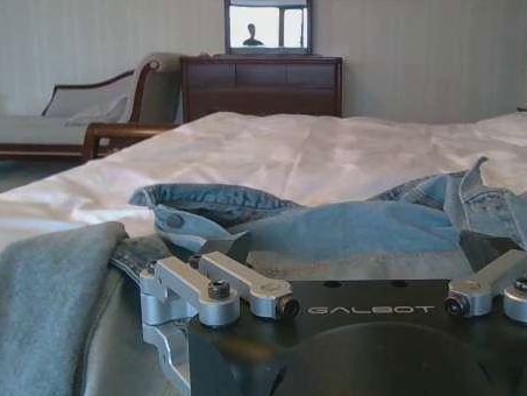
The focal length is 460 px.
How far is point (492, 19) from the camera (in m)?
3.699
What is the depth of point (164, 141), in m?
1.222
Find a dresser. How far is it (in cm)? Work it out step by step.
Pixel: (256, 85)
Endpoints: (182, 89), (341, 83)
Apparent size = √((341 - 182)² + (89 - 83)²) = 159 px
Actual size ≈ 114.8 cm
Distance from the camera = focal length × actual size / apparent size = 460 × 114.8 / 159 = 332.1 cm
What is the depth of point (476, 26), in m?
3.707
